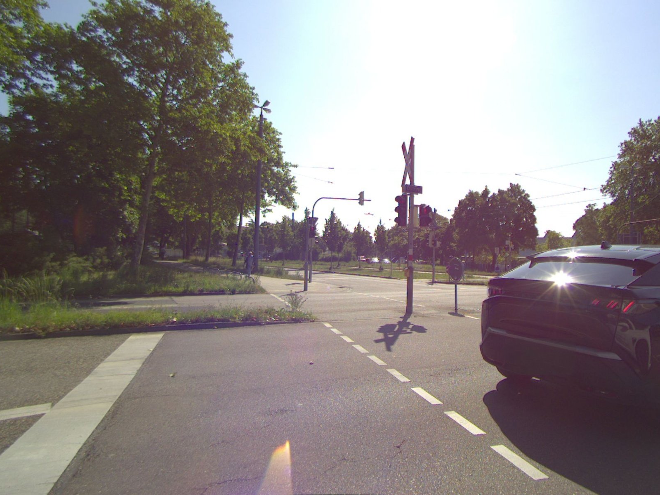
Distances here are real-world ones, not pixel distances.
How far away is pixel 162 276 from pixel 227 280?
149 inches

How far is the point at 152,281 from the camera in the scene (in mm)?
15851

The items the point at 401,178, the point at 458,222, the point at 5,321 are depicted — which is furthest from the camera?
the point at 458,222

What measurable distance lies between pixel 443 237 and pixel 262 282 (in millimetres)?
63565

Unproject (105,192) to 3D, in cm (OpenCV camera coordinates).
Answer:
(-1442, -339, 2642)

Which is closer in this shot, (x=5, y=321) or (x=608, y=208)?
(x=5, y=321)

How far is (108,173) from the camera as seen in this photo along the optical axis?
79.1 feet

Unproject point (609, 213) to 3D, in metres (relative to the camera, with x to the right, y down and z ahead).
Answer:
(34.33, -4.04, 49.20)

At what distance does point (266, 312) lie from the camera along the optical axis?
851 cm

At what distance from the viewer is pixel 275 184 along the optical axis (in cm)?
3508

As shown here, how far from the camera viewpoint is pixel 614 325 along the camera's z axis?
306cm

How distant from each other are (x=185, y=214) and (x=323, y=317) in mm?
48058

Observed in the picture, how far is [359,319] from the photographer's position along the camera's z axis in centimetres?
873

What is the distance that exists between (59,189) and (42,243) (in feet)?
10.2

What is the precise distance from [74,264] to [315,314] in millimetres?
14461

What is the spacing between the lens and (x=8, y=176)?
72.0 feet

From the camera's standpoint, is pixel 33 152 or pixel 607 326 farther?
pixel 33 152

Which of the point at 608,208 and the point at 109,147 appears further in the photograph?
the point at 608,208

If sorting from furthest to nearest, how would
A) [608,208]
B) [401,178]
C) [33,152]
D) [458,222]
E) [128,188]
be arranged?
[458,222], [608,208], [128,188], [33,152], [401,178]

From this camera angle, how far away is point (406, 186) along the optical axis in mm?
10725

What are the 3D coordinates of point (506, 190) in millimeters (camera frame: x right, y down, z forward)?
(26590, -8255, 60576)

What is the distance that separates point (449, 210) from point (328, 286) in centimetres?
4820

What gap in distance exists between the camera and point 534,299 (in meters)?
3.44
